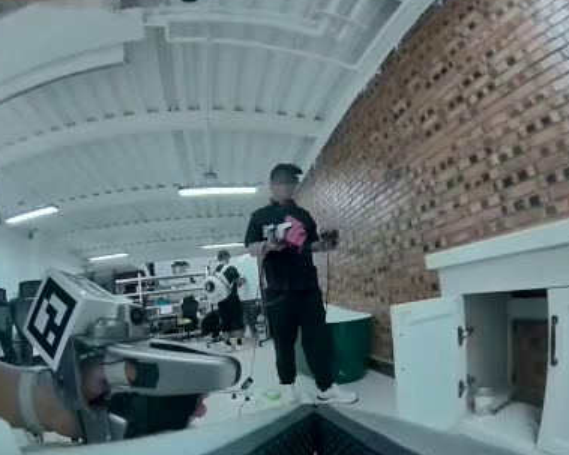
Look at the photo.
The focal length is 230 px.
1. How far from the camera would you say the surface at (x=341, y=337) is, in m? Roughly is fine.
I'd say 1.6 metres.
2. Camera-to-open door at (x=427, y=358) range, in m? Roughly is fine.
About 0.5 metres.
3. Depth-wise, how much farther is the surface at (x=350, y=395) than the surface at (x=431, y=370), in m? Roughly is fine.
I'd say 0.7 metres.
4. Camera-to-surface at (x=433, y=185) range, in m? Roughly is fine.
The depth is 1.2 metres.
